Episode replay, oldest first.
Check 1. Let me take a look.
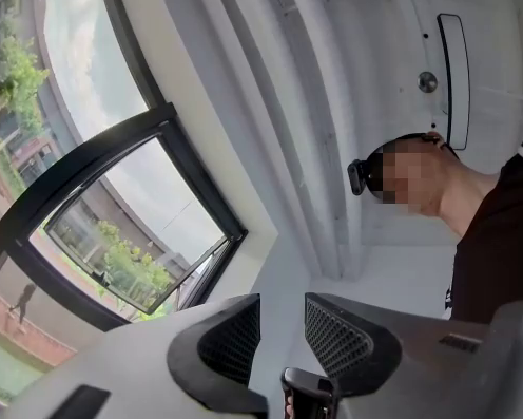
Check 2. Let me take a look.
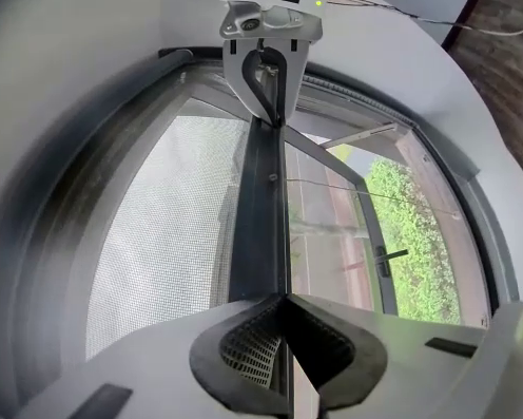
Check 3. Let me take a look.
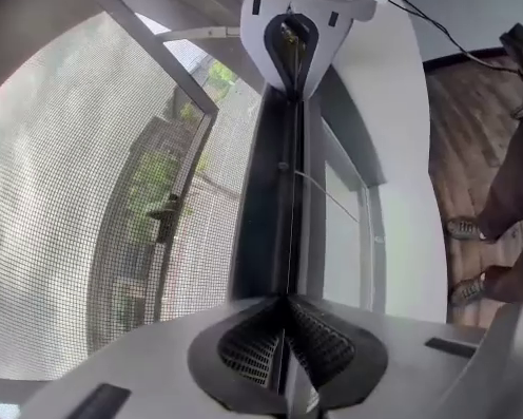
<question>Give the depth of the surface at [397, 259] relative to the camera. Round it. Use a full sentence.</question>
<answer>Looking through the camera, the surface at [397, 259] is about 64 cm away.</answer>
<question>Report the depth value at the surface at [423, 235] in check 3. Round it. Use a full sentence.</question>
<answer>The depth at the surface at [423, 235] in check 3 is 57 cm.</answer>
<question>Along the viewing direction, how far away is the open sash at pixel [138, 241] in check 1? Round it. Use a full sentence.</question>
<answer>The range from the camera to the open sash at pixel [138, 241] in check 1 is 80 cm.</answer>
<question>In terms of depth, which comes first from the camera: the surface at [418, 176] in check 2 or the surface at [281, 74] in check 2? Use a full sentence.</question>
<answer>Comparing the surface at [418, 176] in check 2 and the surface at [281, 74] in check 2, the smaller distance from the camera belongs to the surface at [281, 74] in check 2.</answer>
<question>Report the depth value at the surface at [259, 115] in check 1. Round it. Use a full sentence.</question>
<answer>The distance from the camera to the surface at [259, 115] in check 1 is 80 cm.</answer>
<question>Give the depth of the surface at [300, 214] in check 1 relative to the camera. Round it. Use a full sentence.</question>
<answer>Measured from the camera, the surface at [300, 214] in check 1 is 114 cm away.</answer>
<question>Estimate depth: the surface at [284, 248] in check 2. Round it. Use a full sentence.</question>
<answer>Measured from the camera, the surface at [284, 248] in check 2 is 12 cm away.</answer>
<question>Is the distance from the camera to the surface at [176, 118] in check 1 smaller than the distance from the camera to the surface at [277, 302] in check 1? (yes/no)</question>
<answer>yes</answer>
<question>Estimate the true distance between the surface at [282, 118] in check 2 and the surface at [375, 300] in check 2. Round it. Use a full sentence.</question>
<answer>The surface at [375, 300] in check 2 lies at a distance from the surface at [282, 118] in check 2 of about 62 cm.</answer>
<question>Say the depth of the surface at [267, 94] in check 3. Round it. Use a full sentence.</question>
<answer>Relative to the camera, the surface at [267, 94] in check 3 sits at a depth of 16 cm.</answer>
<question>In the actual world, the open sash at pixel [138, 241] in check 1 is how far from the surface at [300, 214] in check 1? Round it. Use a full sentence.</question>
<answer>The direct distance between the open sash at pixel [138, 241] in check 1 and the surface at [300, 214] in check 1 works out to 106 cm.</answer>
